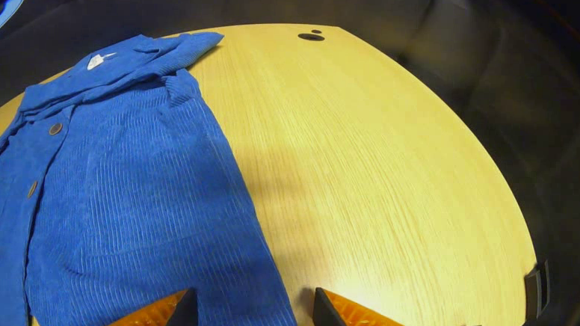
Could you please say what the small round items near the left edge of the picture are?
Buttons
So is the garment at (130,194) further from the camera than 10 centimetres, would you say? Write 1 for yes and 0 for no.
1
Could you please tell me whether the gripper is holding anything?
The gripper does not appear to be holding anything, as its fingers are apart with nothing visible between them.
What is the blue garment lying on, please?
The blue garment is lying on a table with a light wood-grain surface.
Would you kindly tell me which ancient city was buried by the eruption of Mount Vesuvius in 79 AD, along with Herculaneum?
The city of Pompeii was buried by that eruption.
